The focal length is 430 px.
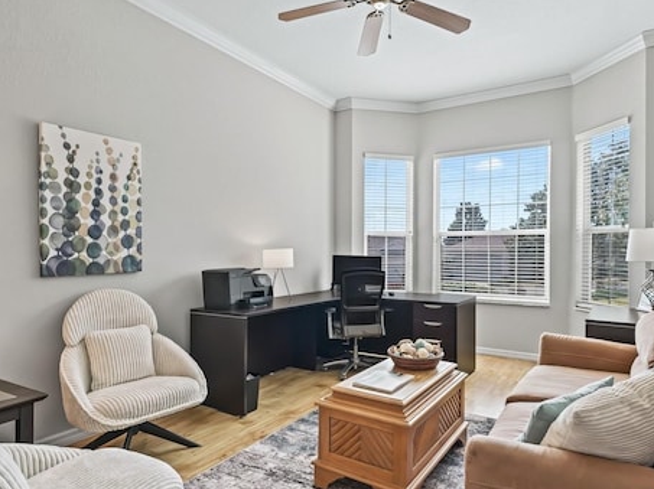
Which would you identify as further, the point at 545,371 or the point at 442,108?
the point at 442,108

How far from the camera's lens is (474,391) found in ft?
11.9

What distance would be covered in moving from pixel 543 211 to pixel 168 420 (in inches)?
161

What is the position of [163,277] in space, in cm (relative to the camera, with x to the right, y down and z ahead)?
(-122, 26, 337)

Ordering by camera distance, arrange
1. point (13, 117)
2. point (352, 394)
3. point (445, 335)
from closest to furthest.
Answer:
point (352, 394) → point (13, 117) → point (445, 335)

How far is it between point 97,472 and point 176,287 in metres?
2.00

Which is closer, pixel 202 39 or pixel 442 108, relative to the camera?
pixel 202 39

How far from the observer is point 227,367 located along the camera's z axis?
326cm

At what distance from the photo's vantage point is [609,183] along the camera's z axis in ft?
12.9

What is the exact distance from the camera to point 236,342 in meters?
3.21

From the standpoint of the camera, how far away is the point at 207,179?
3738 mm

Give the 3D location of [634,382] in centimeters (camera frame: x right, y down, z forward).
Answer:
(92, 42, 123)

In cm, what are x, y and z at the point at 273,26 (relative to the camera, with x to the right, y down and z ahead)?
(-42, -175, 360)

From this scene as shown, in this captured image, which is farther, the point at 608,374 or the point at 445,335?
the point at 445,335

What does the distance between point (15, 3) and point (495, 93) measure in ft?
13.9

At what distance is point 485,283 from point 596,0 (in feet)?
9.53

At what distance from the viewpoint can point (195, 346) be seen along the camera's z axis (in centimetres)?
346

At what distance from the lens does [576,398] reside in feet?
4.82

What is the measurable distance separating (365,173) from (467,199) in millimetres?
1249

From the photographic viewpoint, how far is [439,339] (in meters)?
3.99

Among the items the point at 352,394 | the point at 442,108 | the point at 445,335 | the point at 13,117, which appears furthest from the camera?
the point at 442,108

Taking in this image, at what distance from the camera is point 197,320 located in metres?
3.45

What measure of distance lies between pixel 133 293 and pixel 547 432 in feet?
8.81
